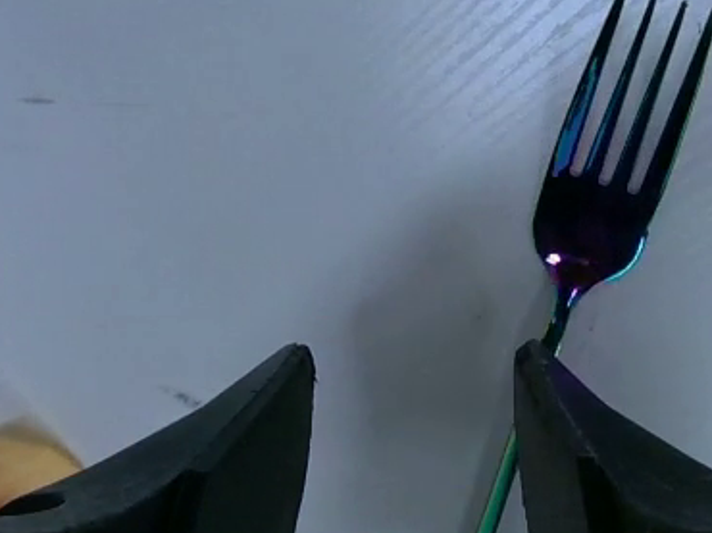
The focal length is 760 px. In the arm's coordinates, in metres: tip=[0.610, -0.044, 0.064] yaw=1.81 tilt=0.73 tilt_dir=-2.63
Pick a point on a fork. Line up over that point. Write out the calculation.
Fork: at (628, 160)
Spot straight below the gripper: (441, 325)
Gap right in the picture ≈ 0.040 m
Gap up in the picture ≈ 0.038 m
Picture right, in the arm's axes = (cos(yaw), sin(yaw)) = (cos(1.81), sin(1.81)) = (-0.237, 0.972)
Picture up, in the arm's axes = (-sin(yaw), cos(yaw)) = (-0.972, -0.237)
Move = gap right × picture right + gap up × picture up = 0.040 × (-0.237, 0.972) + 0.038 × (-0.972, -0.237) = (-0.046, 0.030) m
New position = tip + move = (0.610, -0.044) + (-0.046, 0.030) = (0.564, -0.014) m
Distance to move = √((-0.046)² + 0.030²) = 0.055 m
Lined up before the move (within 0.02 m)? 0.055 ≥ 0.02, so no
